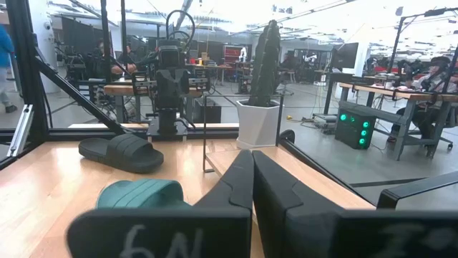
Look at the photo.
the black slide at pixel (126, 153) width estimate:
0.083 m
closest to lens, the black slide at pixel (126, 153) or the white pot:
the black slide
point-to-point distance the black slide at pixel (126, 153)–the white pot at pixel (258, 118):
0.351 m
